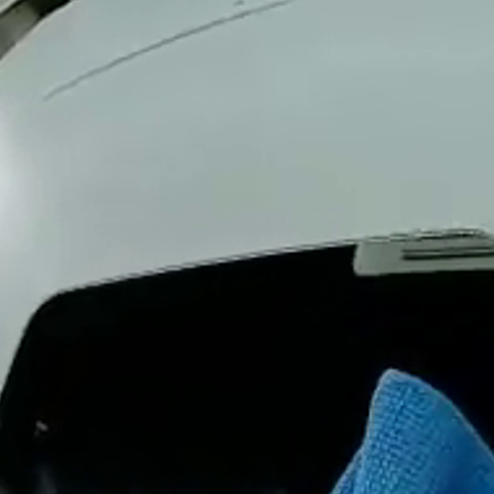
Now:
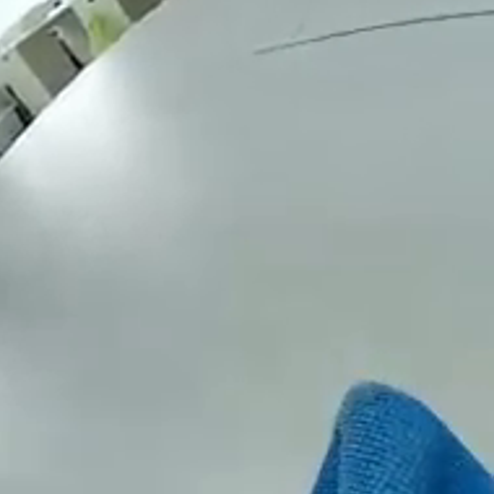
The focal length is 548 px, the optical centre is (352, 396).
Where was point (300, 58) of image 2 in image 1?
[73, 91]
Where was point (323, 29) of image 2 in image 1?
[93, 65]
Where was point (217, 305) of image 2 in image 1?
out of view
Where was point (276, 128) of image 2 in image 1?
[47, 143]
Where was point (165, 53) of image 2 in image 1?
out of view
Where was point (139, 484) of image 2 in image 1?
out of view
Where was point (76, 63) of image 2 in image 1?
out of view
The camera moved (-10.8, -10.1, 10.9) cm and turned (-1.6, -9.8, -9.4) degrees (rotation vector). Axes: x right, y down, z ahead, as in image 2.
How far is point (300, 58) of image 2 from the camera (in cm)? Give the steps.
In image 1: (73, 91)
Lens distortion: too large to triangulate
Depth by eye ≈ 34.9 cm
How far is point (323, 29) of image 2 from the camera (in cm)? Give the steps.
In image 1: (93, 65)
Lens distortion: too large to triangulate
Depth by eye ≈ 36.6 cm
